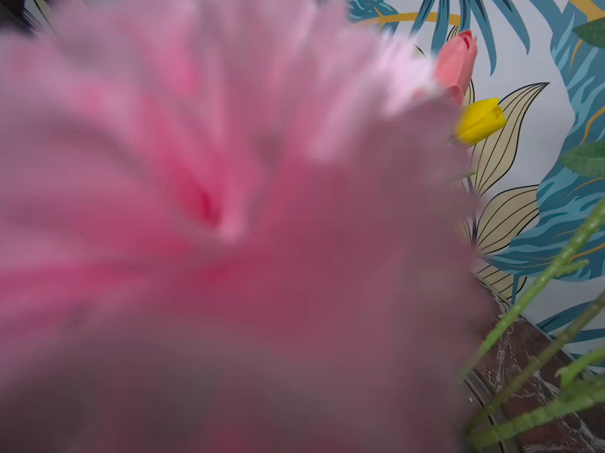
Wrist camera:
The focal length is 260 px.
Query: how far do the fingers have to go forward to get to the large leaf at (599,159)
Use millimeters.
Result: 78 mm
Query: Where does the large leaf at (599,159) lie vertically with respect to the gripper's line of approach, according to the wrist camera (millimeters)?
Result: Up by 55 mm
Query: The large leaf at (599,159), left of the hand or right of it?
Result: Right
